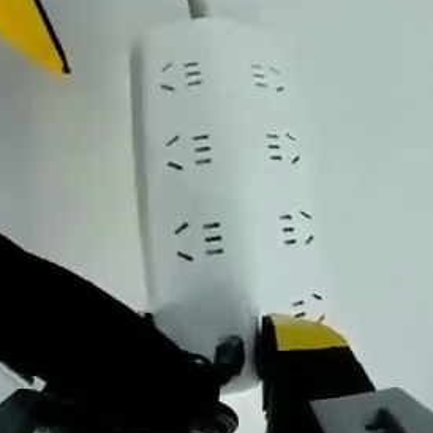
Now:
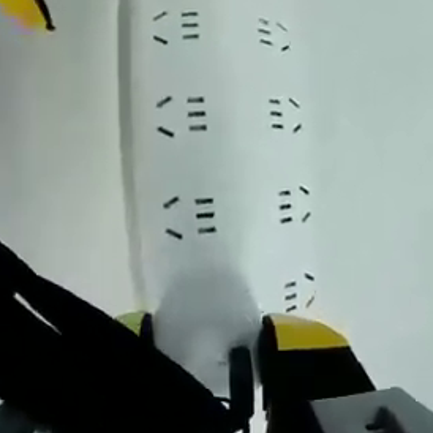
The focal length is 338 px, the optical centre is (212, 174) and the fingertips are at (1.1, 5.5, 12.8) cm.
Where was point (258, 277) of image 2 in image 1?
[265, 295]
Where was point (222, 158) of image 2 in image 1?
[226, 188]
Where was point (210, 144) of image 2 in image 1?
[215, 175]
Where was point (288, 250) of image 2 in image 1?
[293, 270]
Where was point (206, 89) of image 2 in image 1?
[209, 128]
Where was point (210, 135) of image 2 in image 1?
[215, 167]
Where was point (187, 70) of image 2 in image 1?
[191, 112]
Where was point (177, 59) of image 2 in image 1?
[183, 103]
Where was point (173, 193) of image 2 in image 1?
[183, 220]
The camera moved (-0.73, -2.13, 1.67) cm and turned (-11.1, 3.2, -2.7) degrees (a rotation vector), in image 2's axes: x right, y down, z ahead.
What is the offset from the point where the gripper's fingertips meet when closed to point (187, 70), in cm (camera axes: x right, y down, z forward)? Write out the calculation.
Match in image 1: (191, 112)
Lens distortion: too large to triangulate
Depth: about 15.4 cm
Right of the camera: about -1.2 cm
Down from the camera: about -4.9 cm
Offset = (right, down, depth) - fingertips = (-1.2, -4.9, 15.4) - (1.1, 5.5, 12.8) = (-2.3, -10.4, 2.6) cm
Is that point where the fingertips would close? no
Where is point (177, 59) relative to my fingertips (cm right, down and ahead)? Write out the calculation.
Match in image 1: (183, 103)
Lens distortion: too large to triangulate
Depth: about 15.5 cm
Right of the camera: about -1.7 cm
Down from the camera: about -5.6 cm
Offset = (right, down, depth) - fingertips = (-1.7, -5.6, 15.5) - (1.1, 5.5, 12.8) = (-2.8, -11.1, 2.7) cm
Is that point where the fingertips would close? no
